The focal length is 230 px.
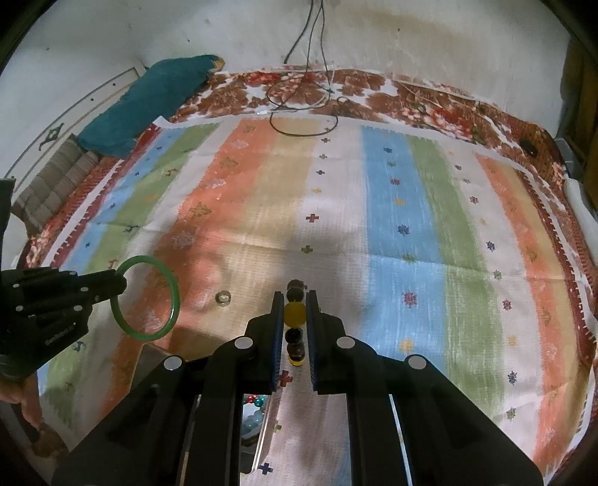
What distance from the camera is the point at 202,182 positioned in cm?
40.5

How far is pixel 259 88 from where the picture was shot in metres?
0.654

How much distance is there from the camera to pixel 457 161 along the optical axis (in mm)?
441

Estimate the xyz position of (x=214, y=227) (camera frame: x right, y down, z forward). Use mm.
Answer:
(-129, -27, 340)

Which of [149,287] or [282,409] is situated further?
[149,287]

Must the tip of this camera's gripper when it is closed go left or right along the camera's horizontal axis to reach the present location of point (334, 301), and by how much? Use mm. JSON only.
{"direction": "right", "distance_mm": 42}

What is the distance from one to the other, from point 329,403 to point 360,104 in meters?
0.716

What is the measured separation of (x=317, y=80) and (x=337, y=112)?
23.2 cm

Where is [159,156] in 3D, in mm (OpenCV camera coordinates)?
(-365, -231, 491)

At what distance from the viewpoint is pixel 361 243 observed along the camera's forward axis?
31.1cm

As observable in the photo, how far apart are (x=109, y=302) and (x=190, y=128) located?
0.527 metres

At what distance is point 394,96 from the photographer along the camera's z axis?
1.948ft

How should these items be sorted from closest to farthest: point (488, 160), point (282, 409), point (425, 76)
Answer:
point (282, 409), point (488, 160), point (425, 76)

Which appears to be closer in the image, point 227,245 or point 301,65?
point 227,245

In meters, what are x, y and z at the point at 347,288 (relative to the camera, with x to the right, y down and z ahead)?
(0.060, 0.053, 0.274)

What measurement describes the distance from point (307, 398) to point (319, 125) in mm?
551

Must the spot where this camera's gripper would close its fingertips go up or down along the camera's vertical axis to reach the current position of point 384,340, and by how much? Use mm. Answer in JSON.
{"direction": "down", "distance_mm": 73}

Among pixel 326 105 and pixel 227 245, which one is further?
pixel 326 105

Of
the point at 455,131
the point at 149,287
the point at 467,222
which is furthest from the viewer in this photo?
the point at 455,131

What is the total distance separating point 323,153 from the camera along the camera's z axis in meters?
0.440

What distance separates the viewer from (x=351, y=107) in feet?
1.888

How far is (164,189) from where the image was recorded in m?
0.404

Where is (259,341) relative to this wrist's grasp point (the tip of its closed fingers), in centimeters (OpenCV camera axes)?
(-1.5, 0.0, -5.0)

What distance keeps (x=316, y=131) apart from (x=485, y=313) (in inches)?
19.69

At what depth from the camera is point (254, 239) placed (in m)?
0.325

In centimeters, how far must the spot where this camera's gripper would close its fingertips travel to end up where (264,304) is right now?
15.1

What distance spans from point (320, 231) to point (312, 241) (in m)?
0.021
